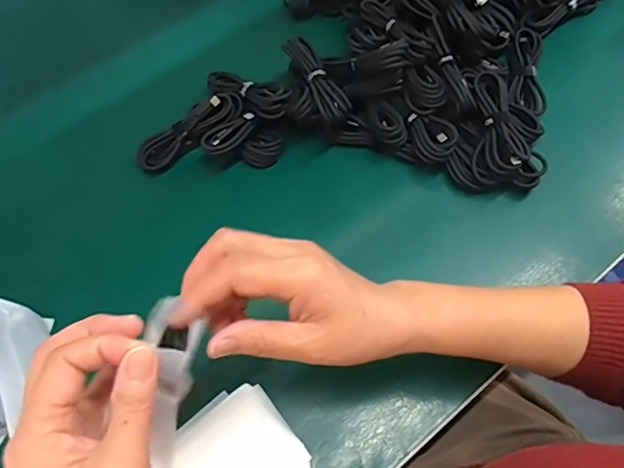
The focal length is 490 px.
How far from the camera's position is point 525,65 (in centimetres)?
52.4

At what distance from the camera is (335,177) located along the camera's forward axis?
1.662ft

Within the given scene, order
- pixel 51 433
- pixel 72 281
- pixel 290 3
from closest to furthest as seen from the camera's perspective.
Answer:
pixel 51 433 → pixel 72 281 → pixel 290 3

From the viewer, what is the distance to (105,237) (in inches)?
19.34

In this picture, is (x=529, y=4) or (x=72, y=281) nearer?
(x=72, y=281)

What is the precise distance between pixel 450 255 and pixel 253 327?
0.273 metres

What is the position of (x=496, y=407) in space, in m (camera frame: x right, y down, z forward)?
(0.177, 0.167, 0.471)

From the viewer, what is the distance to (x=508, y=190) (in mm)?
473

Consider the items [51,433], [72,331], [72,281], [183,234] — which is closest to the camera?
[51,433]

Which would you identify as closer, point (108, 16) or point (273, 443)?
point (273, 443)

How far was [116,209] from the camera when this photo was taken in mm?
504

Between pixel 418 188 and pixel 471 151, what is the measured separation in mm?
63

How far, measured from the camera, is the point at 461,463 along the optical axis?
0.413m

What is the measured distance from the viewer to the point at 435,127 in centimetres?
46.8

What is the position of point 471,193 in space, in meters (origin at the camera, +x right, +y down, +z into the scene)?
(0.153, -0.039, 0.470)

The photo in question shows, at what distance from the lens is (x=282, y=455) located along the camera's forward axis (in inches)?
14.25

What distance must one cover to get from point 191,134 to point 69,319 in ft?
0.679

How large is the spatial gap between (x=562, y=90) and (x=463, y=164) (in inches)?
7.51

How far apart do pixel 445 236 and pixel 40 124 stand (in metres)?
0.451

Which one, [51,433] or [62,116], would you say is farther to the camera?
[62,116]

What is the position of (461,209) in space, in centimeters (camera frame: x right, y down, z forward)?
(14.5, -2.4, 47.6)

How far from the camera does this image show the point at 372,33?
515mm

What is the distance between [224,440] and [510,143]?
1.149ft
